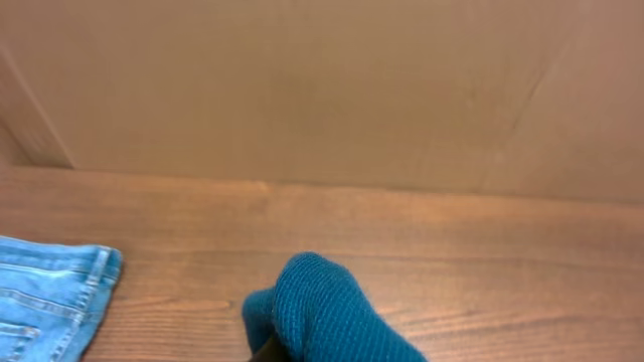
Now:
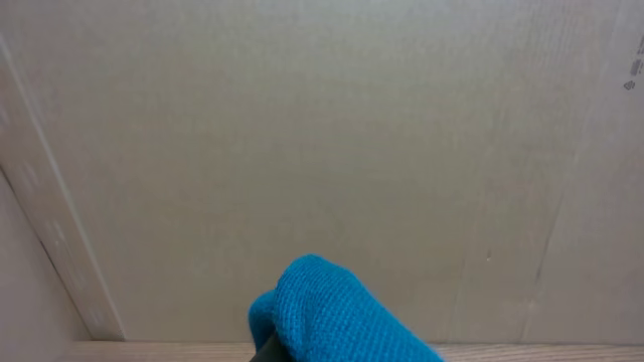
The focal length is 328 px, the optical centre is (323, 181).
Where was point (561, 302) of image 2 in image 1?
[528, 154]
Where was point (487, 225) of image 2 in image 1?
[479, 58]
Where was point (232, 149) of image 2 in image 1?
out of view
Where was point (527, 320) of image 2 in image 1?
[491, 170]
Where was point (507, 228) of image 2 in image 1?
[499, 64]
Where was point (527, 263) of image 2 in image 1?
[508, 109]
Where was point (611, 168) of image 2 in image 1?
out of view
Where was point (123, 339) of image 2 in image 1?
[71, 167]
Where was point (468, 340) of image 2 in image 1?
[431, 187]
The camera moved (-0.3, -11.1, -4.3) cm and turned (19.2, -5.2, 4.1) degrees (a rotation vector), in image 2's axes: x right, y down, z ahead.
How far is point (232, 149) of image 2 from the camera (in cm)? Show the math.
Match in image 1: out of view, so can't triangulate
Depth ≈ 48.9 cm
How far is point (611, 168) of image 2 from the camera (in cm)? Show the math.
Match in image 1: out of view, so can't triangulate
Depth ≈ 50.8 cm
